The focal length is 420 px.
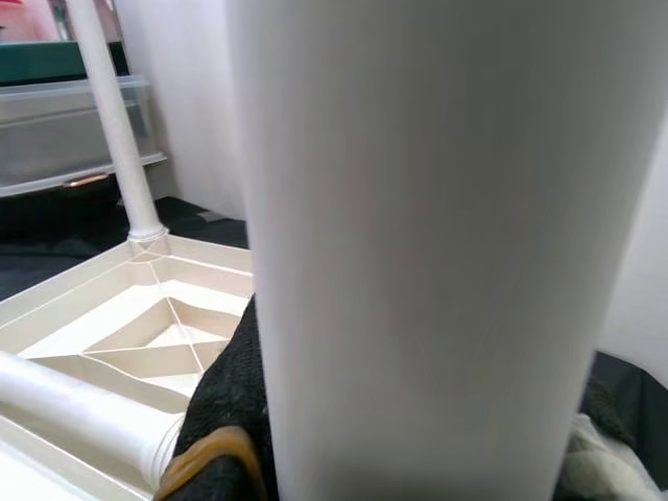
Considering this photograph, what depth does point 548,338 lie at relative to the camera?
56mm

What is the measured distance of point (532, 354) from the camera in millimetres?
57

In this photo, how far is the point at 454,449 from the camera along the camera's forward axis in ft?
0.21

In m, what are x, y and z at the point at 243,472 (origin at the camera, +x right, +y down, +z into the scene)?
(-0.015, 0.033, 0.062)

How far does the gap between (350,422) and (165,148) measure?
0.78 meters

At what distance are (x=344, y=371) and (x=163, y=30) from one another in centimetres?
71.5

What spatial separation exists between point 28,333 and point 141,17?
0.51m

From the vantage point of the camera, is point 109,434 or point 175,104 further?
point 175,104

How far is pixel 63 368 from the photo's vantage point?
0.34 m

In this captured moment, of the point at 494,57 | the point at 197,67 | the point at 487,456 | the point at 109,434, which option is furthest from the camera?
the point at 197,67

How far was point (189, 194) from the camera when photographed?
29.33 inches

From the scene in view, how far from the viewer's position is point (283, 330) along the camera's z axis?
0.208 ft

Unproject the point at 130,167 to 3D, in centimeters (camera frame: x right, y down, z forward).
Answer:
(-25.9, -9.9, 51.0)

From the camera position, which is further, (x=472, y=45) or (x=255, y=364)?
(x=255, y=364)

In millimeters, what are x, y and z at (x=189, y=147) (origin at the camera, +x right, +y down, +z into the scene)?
(-254, -168, 695)

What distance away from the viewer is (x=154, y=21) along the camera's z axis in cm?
62.8

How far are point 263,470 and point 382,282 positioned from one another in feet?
0.12

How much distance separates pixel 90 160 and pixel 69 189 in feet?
0.21

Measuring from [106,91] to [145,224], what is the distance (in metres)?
0.16

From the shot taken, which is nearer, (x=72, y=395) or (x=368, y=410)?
(x=368, y=410)

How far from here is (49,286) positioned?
1.472ft

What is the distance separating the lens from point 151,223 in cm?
54.4

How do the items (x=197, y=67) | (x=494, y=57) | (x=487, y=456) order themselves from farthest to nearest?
1. (x=197, y=67)
2. (x=487, y=456)
3. (x=494, y=57)
